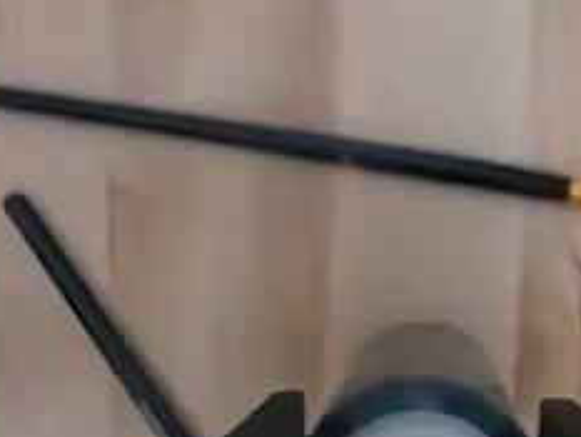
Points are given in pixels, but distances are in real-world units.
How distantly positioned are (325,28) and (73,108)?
5.8 cm

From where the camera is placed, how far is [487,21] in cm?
17.5

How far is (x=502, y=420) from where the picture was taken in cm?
9.2

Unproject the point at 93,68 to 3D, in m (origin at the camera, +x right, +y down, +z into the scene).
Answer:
(-0.043, -0.033, 0.188)

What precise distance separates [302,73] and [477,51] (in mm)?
38

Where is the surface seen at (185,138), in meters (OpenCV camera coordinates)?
(-0.023, -0.017, 0.184)

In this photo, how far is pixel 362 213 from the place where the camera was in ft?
0.584

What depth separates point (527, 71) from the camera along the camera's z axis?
0.568ft

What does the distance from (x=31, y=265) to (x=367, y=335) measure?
0.079m

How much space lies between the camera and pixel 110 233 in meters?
0.187

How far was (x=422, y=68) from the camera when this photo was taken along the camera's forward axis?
0.579ft

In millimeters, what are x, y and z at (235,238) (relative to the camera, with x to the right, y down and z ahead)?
(-12, 5, 183)

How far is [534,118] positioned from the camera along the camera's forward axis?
173 millimetres

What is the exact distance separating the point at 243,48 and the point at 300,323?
6.1 cm

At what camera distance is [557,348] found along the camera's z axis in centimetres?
17.1

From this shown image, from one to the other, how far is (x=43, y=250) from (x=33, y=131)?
0.089ft

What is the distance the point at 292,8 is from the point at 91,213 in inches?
2.51

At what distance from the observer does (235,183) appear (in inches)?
7.19
